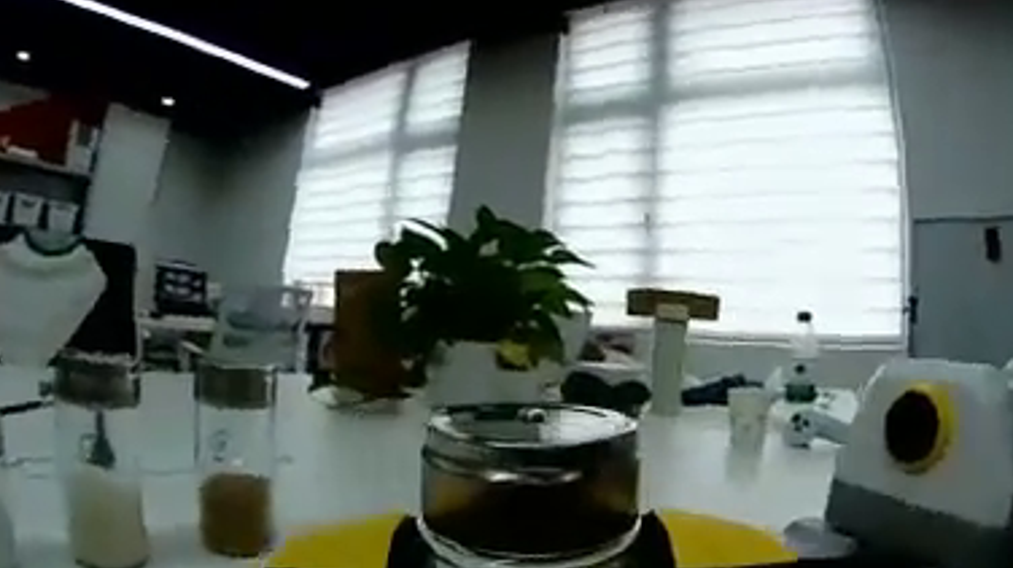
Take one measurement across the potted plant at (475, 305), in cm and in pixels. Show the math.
True size ~ 34.9 cm
Opposite edges: (385, 312), (584, 298)
Size in the image = sqrt((584 - 385)**2 + (312 - 298)**2) = 199 px
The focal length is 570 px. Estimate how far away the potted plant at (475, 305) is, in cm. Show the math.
Distance = focal length * true size / size in the image = 570 * 34.9 / 199 = 100.0 cm
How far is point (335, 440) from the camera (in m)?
0.66
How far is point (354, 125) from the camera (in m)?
3.96
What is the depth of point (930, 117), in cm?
188.0
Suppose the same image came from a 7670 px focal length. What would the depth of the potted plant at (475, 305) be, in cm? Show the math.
Distance = focal length * true size / size in the image = 7670 * 34.9 / 199 = 1345.1 cm
